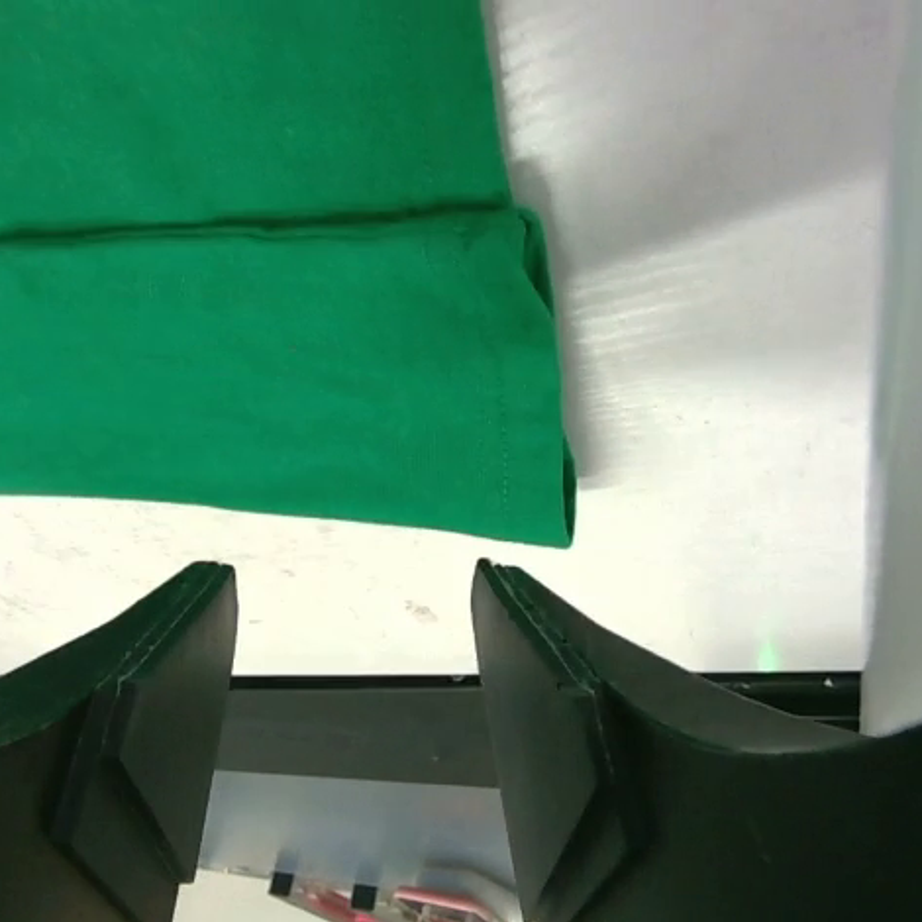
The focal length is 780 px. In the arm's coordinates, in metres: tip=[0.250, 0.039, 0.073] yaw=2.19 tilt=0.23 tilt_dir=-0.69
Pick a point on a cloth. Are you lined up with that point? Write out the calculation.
Cloth: pixel (152, 250)
Going straight down, the gripper lands at: (406, 326)
Gap right in the image ≈ -0.064 m
Gap up in the image ≈ 0.011 m
Image right, in the arm's axes = (cos(yaw), sin(yaw)) = (cos(2.19), sin(2.19)) = (-0.580, 0.814)
Image up, in the arm's axes = (-sin(yaw), cos(yaw)) = (-0.814, -0.580)
Move = gap right × image right + gap up × image up = -0.064 × (-0.580, 0.814) + 0.011 × (-0.814, -0.580) = (0.028, -0.058) m
Target = tip + move = (0.250, 0.039) + (0.028, -0.058) = (0.278, -0.019) m
Distance to move = √(0.028² + (-0.058)²) = 0.064 m
Lined up (within 0.02 m)? 0.064 ≥ 0.02, so no
